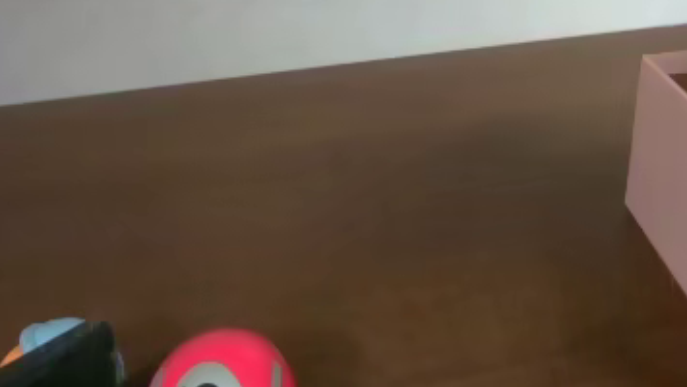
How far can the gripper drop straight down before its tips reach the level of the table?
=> Approximately 17.0 cm.
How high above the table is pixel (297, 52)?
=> Approximately 1.7 cm.
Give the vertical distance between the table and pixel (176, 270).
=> Approximately 0.0 cm.
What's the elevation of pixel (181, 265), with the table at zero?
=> Approximately 0.0 cm.
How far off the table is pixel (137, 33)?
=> Approximately 5.5 cm.
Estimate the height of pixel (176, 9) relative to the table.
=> Approximately 7.4 cm.
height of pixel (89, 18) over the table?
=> Approximately 7.4 cm.
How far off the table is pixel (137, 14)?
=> Approximately 7.3 cm.
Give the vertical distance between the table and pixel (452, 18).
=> Approximately 3.1 cm.
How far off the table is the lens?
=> Approximately 24.7 cm.
